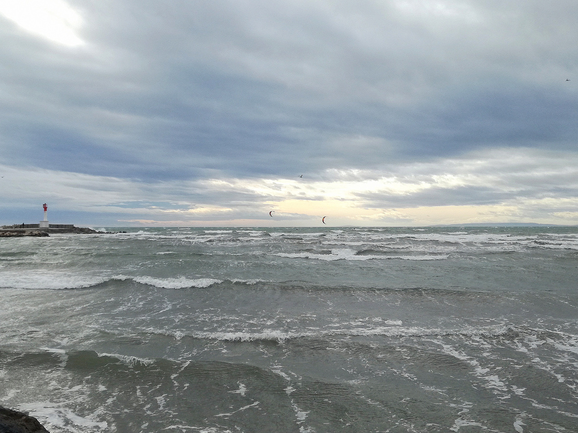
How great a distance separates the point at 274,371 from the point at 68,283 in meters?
13.8

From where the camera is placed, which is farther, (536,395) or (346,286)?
(346,286)

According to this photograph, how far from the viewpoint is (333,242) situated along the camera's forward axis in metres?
44.8

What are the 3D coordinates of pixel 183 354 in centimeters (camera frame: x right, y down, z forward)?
(-235, 309, 876)

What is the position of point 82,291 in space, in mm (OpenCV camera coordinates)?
(-8575, 3141, 16075)

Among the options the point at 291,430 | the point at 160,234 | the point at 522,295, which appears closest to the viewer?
the point at 291,430

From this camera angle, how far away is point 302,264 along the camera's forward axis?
80.9 ft

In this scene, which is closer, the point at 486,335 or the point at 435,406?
the point at 435,406

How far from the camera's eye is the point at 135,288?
55.4ft

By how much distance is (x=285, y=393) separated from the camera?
686 centimetres

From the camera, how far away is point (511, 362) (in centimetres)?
870

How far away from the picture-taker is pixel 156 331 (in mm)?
10506

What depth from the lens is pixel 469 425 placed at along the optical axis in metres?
5.94

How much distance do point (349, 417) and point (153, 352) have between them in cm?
481

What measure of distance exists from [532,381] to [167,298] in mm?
11720

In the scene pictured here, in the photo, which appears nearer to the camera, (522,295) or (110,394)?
(110,394)

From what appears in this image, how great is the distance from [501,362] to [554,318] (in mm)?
5197

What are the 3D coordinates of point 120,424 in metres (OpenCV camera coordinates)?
(-2.46, 3.04, 5.62)

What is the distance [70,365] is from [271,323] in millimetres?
5358

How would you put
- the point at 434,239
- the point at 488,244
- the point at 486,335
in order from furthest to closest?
the point at 434,239 → the point at 488,244 → the point at 486,335

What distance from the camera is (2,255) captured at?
94.5ft

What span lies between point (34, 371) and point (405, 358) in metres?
7.59

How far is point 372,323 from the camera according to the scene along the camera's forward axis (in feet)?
38.4
